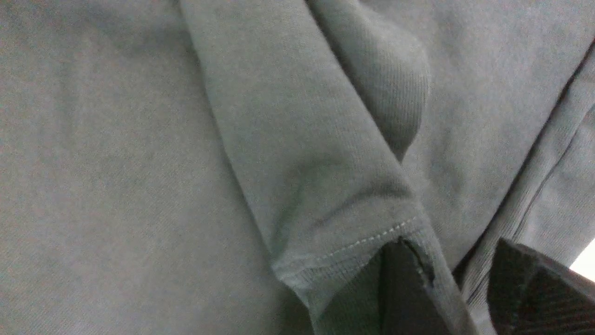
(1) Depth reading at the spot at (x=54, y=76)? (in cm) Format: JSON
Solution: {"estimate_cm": 12.3}
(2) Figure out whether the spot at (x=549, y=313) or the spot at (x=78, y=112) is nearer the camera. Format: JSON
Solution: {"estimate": "spot at (x=549, y=313)"}
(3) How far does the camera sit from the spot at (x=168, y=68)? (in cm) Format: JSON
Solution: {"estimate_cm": 12.7}
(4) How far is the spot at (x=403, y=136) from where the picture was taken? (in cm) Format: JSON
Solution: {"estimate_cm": 13.4}
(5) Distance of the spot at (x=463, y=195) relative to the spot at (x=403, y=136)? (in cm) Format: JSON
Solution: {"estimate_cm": 3.3}
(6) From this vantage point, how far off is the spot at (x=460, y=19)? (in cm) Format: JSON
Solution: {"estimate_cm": 13.6}
